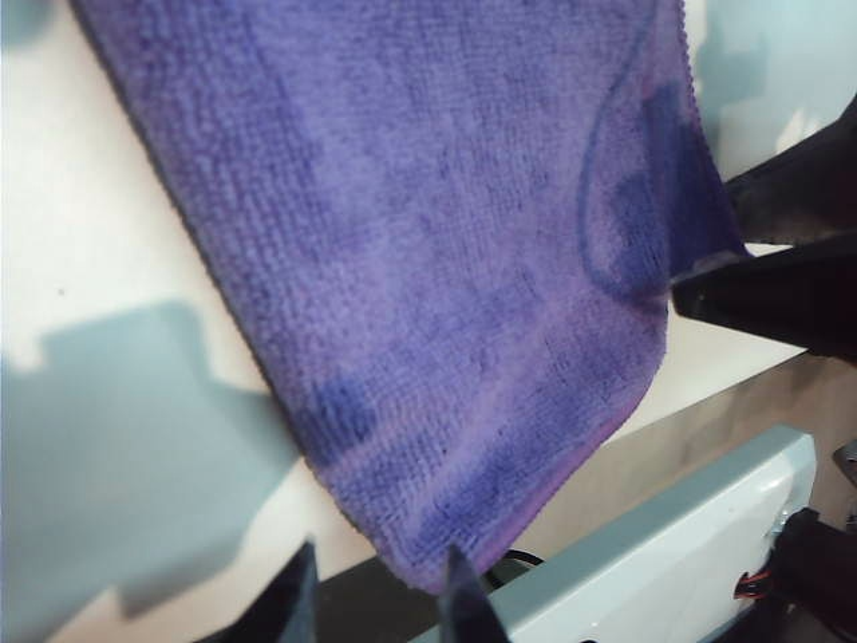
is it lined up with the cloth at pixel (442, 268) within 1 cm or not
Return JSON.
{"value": false}
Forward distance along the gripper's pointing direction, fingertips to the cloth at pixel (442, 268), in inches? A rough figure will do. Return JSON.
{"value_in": 3}
